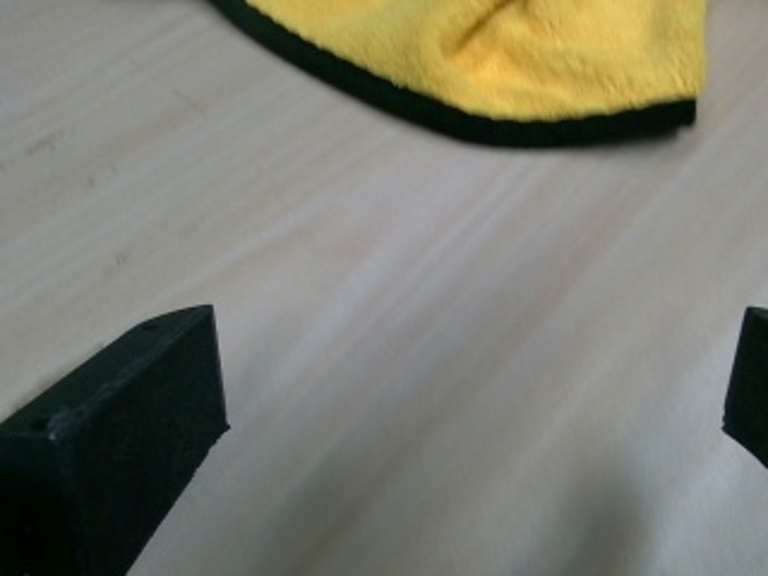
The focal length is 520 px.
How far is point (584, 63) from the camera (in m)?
0.169
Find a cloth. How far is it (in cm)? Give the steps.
Pixel: (495, 61)
Edges: (308, 73), (704, 73)
Size in the image = 704 - 308 = 396 px
Real size ≈ 13.6 cm
Depth = focal length × real size / size in the image = 520 × 13.6 / 396 = 17.9 cm
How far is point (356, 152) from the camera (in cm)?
16.6
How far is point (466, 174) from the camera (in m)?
0.161
